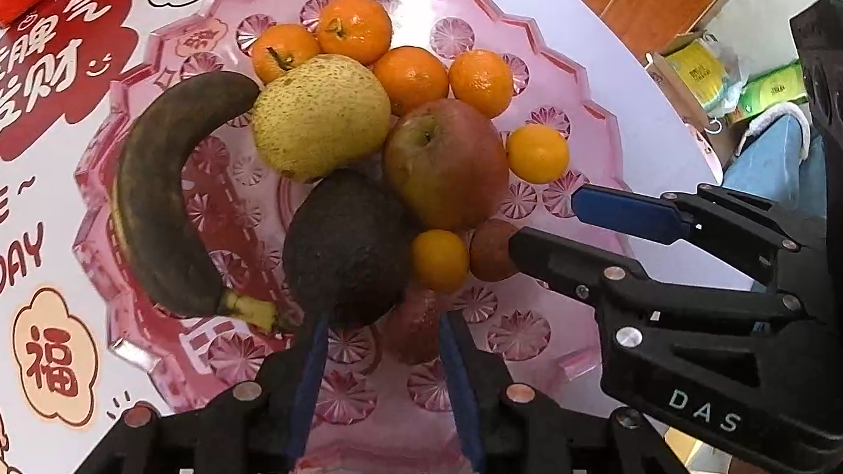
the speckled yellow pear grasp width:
7 cm
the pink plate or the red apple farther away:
the red apple
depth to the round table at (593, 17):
33 cm
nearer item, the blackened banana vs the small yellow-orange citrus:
the blackened banana
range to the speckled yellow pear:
16 cm
